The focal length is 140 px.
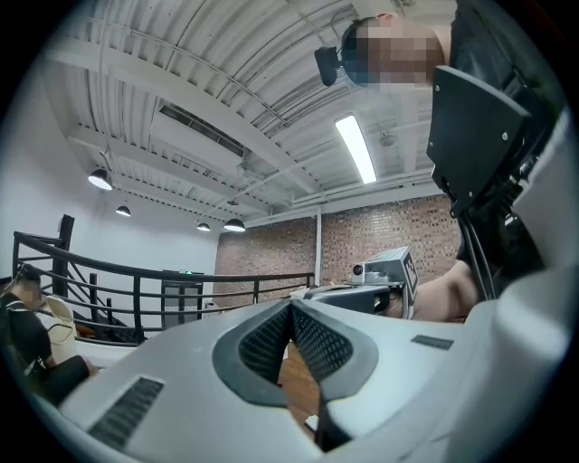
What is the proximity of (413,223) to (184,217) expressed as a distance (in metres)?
10.283

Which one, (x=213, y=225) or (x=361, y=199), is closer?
(x=361, y=199)

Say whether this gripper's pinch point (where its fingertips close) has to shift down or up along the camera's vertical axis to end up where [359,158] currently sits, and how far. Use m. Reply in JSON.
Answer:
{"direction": "up", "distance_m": 1.236}

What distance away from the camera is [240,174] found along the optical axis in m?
3.023

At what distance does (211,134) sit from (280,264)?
4.504 metres

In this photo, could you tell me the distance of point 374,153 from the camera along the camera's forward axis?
2.628m

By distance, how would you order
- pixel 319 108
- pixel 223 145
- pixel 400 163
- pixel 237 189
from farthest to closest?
pixel 237 189
pixel 400 163
pixel 223 145
pixel 319 108

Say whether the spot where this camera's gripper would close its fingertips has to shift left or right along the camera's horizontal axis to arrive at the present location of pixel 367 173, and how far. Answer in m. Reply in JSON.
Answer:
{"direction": "right", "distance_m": 1.404}

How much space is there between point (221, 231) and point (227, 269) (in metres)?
2.871

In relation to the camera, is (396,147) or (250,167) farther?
(250,167)

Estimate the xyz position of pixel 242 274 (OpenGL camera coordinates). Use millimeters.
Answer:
(-2450, -2116, -6391)

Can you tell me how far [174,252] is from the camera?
6291 mm

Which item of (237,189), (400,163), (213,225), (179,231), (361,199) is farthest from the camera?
(213,225)

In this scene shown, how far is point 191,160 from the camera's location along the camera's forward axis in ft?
7.836

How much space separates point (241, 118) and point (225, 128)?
1.274ft

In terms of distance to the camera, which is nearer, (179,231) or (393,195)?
(393,195)

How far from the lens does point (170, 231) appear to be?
20.382ft

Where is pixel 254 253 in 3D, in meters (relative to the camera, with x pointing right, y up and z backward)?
(-1.690, -1.005, -6.112)

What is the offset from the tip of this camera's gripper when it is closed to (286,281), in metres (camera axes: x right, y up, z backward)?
(-0.197, -1.763, -4.688)

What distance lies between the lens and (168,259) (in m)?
6.031

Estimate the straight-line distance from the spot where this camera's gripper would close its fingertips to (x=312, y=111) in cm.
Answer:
279.6

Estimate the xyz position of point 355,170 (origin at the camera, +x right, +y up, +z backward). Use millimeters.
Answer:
(1730, 1653, -3302)

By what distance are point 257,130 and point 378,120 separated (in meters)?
2.283

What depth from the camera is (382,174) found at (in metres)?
3.328

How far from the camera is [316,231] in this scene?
14.769ft

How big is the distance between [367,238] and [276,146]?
322.6cm

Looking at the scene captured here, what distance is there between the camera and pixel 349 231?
3767mm
